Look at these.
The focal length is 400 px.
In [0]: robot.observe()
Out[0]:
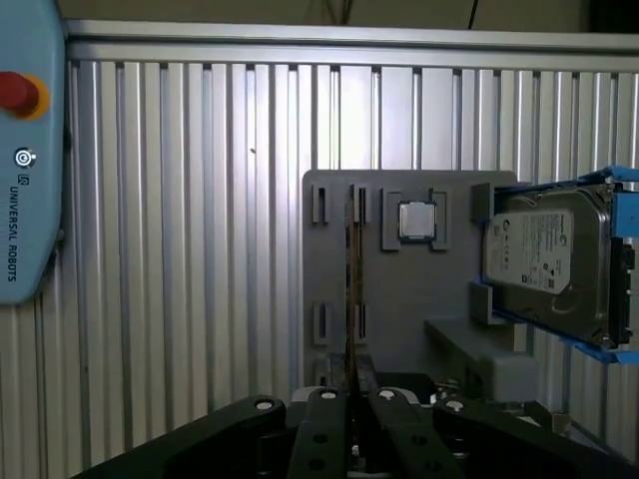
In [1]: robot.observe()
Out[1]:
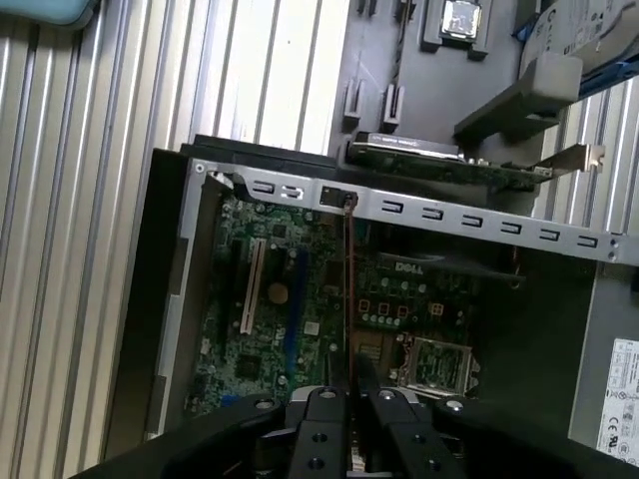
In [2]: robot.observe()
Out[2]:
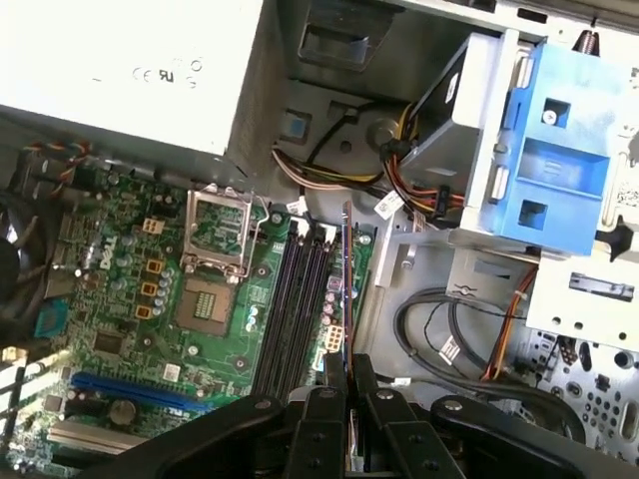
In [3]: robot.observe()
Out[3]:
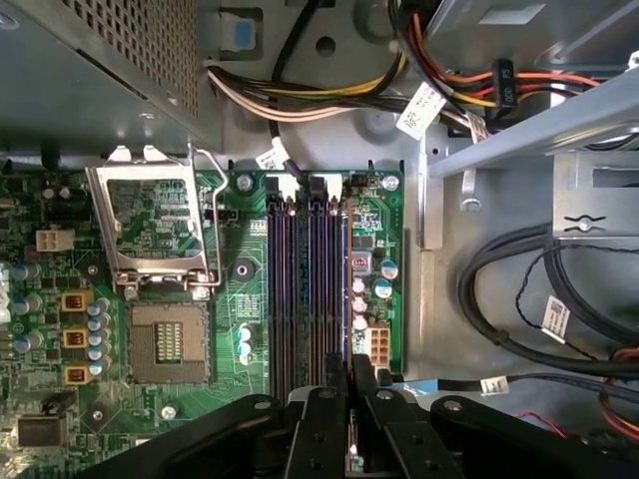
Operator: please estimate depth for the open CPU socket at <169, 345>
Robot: 0.198 meters
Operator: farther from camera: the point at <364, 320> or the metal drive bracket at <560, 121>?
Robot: the point at <364, 320>
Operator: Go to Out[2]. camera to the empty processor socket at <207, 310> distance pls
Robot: 0.312 meters
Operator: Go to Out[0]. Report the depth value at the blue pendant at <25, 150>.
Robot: 0.321 meters
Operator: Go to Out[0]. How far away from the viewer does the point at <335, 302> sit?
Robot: 0.372 meters
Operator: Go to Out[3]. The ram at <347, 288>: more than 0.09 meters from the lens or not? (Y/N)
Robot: Y
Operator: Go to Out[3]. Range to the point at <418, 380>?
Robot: 0.195 meters
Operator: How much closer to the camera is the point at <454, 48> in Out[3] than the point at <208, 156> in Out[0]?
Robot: 0.205 meters
